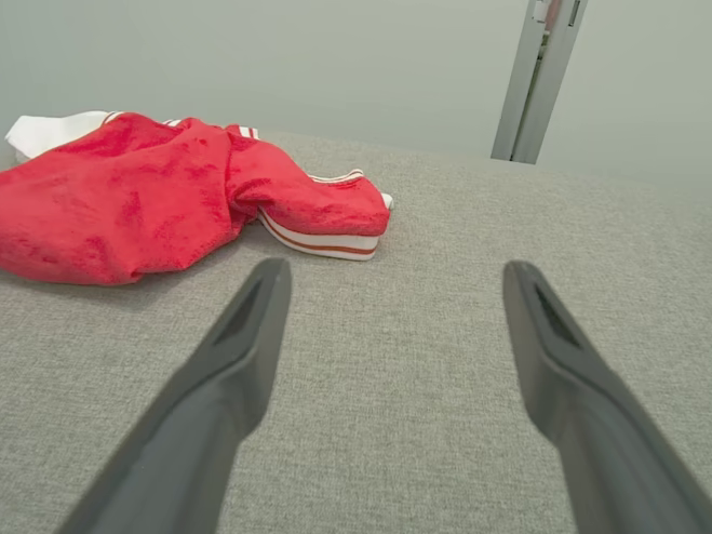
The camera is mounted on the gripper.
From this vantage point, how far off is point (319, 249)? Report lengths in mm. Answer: 324mm
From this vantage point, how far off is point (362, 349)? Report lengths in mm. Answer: 272mm
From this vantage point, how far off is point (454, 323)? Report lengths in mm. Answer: 293mm
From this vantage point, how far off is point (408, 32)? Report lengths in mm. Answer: 741mm
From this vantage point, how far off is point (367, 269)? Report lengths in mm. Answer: 325mm
